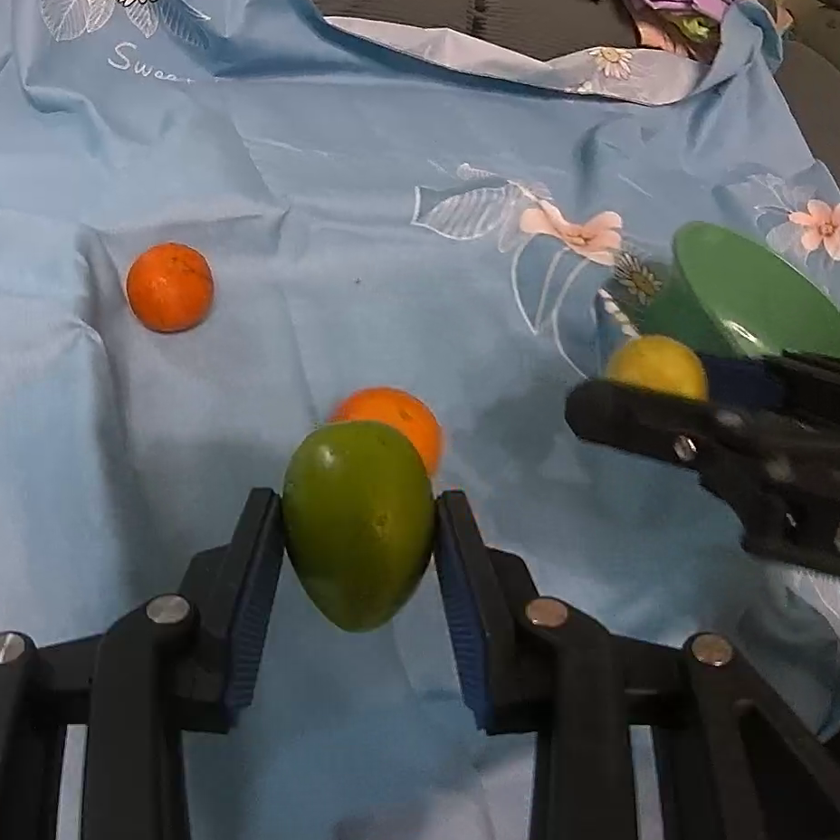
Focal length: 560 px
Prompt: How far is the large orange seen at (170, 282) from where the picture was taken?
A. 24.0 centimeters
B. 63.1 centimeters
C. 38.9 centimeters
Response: A

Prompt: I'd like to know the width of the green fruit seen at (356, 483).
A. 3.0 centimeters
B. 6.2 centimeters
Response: A

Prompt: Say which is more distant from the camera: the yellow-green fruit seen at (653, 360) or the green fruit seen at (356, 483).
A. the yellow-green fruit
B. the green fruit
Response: A

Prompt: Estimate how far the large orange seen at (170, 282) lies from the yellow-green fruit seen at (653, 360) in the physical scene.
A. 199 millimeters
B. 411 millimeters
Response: A

